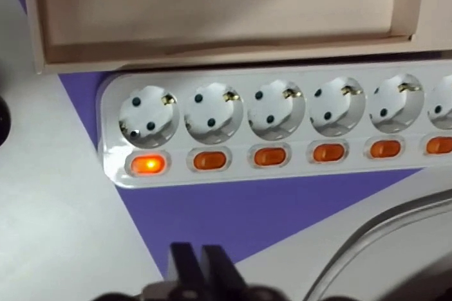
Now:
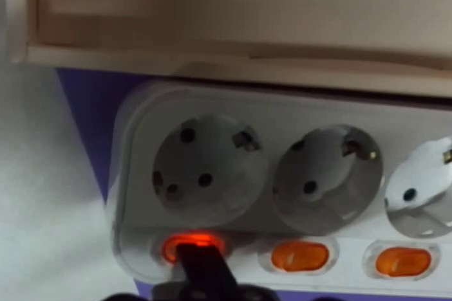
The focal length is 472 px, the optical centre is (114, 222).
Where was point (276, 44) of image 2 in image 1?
[180, 44]
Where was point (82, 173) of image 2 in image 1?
[81, 135]
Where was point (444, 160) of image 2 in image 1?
[284, 96]
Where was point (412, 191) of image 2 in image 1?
[271, 117]
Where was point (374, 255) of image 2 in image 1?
[252, 155]
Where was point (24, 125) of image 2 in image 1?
[44, 110]
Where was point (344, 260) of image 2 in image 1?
[236, 159]
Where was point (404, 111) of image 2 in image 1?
[248, 71]
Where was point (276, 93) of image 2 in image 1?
[178, 71]
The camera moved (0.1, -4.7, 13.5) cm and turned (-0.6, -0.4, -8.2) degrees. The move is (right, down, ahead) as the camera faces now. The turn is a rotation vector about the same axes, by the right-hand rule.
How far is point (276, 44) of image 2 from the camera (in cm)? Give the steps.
Same point in image 1: (180, 44)
Lens distortion: small
With the camera's turn undone = (180, 44) rotated by (0.6, 0.4, 8.2) degrees = (209, 50)
Parallax in x = 209 - 276 = -67 px
Pixels from centre = 209 - 114 = 95 px
Depth = (focal length · move right - pixels from centre · move ahead) / parallax = (472 · 0.1 - 95 · 13.5) / (-67) = (47.2 - 1282.5) / (-67) = -1235.3 / (-67) = 18.4 cm
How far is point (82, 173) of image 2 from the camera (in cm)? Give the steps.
Same point in image 1: (81, 135)
Lens distortion: small
With the camera's turn undone = (81, 135) rotated by (0.6, 0.4, 8.2) degrees = (97, 126)
Parallax in y = 126 - 173 = -47 px
Pixels from centre = 126 - 222 = -96 px
Depth = (focal length · move down - pixels from centre · move ahead) / parallax = (472 · (-4.7) - (-96) · 13.5) / (-47) = (-2218.4 - (-1296)) / (-47) = -922.4 / (-47) = 19.6 cm
